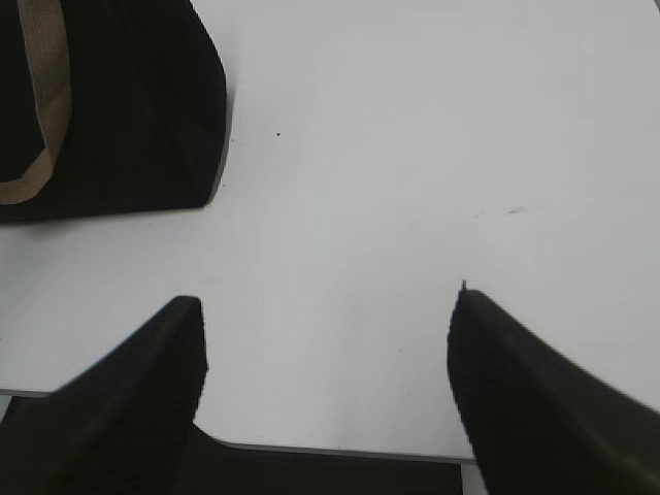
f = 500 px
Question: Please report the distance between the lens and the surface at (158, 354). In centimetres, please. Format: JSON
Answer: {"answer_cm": 9.1}

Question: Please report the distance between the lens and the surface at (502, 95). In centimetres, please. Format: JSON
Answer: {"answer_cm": 44.9}

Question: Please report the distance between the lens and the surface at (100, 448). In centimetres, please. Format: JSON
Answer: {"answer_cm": 6.9}

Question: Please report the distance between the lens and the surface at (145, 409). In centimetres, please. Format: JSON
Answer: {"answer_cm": 8.6}

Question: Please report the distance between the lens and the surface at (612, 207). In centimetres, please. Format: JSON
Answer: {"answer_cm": 37.3}

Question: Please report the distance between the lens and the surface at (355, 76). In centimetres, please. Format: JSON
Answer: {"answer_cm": 48.6}

